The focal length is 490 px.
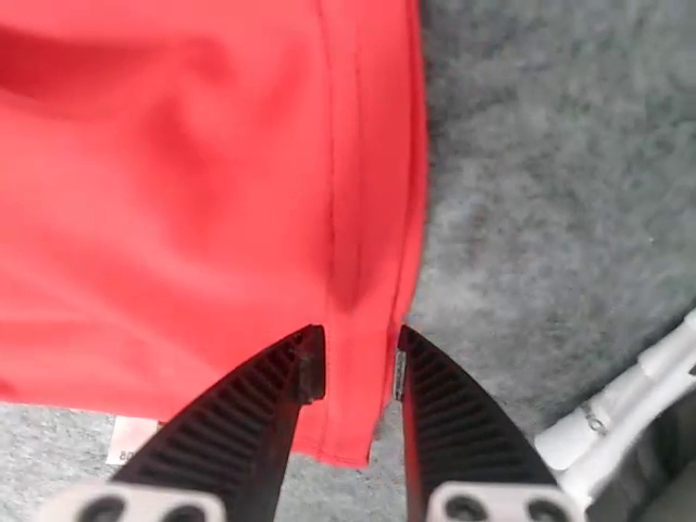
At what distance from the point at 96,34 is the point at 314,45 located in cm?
4.4

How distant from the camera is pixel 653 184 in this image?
0.117 metres

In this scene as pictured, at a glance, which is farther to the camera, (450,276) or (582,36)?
(450,276)

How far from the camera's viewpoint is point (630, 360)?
152 millimetres

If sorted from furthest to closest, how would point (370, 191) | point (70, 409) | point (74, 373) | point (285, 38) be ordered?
point (70, 409) → point (74, 373) → point (370, 191) → point (285, 38)

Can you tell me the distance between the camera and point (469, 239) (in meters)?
0.129

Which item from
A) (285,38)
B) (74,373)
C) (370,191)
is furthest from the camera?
(74,373)

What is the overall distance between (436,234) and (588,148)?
41mm

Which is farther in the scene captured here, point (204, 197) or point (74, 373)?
point (74, 373)

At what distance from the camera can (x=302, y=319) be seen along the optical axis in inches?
5.41

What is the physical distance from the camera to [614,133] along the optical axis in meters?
0.111

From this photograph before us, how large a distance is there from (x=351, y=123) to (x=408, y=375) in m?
0.058

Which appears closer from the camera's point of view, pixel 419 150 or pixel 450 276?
pixel 419 150

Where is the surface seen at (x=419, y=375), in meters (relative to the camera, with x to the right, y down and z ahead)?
(0.013, 0.025, 0.109)

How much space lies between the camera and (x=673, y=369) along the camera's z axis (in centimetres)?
13.4

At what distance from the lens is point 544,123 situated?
11.0 cm

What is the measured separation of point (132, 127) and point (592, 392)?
0.154m

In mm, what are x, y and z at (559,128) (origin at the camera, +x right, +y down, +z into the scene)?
(45, -30, 111)

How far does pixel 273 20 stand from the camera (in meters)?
0.096

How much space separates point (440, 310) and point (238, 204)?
0.216ft

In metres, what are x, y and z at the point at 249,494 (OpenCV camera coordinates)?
(-0.018, 0.038, 0.080)

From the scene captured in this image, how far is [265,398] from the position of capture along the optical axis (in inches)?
3.99

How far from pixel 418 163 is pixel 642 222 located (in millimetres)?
59
